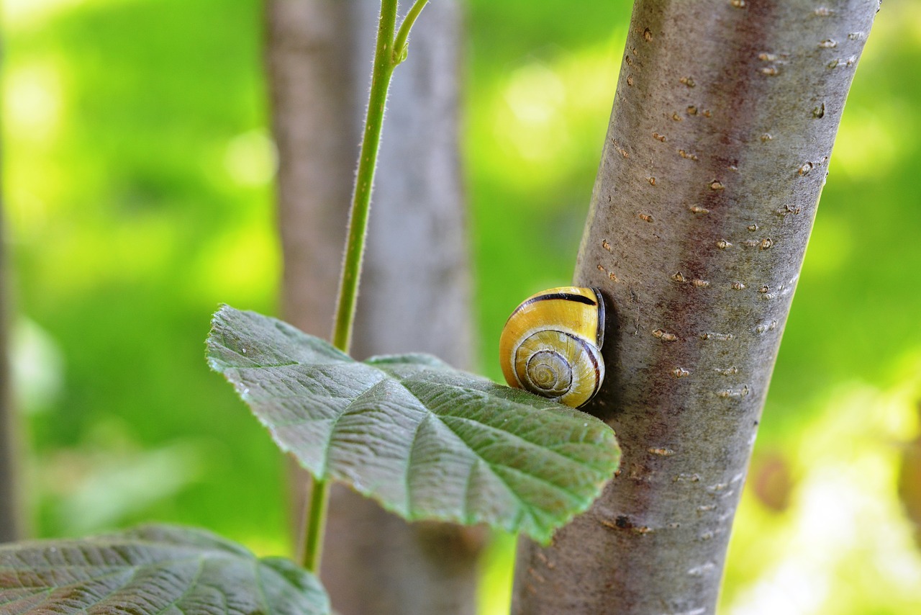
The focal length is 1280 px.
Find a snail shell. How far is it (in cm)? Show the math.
Position in the image: (556, 344)
Endpoints: (543, 395), (571, 286)
Size in the image = sqrt((571 - 543)^2 + (395 - 286)^2) = 113 px
Actual size: about 2.1 cm
Distance = focal length * actual size / size in the image = 1280 * 2.1 / 113 = 23.8 cm
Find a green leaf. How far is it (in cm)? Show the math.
Position in the image: (415, 428)
Endpoints: (208, 356), (598, 492)
Size in the image = sqrt((598 - 208)^2 + (492 - 356)^2) = 413 px
Actual size: about 6.8 cm
Distance = focal length * actual size / size in the image = 1280 * 6.8 / 413 = 21.1 cm
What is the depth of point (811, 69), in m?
0.206
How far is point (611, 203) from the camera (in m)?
0.229
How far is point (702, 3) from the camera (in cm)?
20.7
